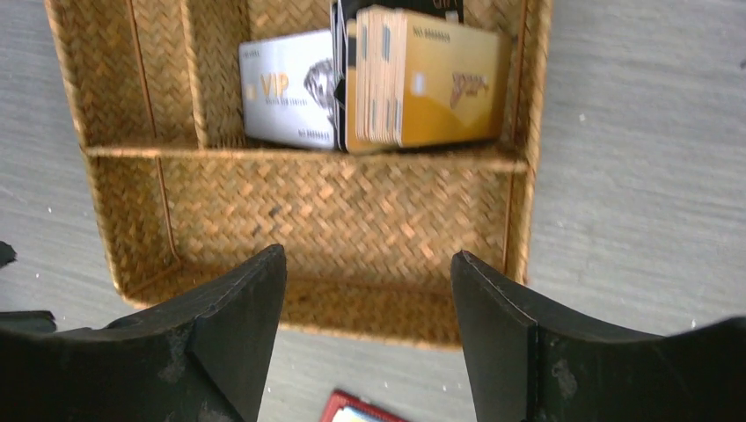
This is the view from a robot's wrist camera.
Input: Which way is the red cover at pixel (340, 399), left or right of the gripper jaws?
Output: left
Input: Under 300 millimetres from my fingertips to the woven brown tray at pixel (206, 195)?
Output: yep
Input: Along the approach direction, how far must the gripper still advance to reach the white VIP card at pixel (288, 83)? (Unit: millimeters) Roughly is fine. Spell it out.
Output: one hundred three millimetres
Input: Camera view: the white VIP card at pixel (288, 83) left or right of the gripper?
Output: left
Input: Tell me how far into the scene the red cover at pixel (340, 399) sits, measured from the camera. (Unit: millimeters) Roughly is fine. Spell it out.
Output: three hundred seven millimetres
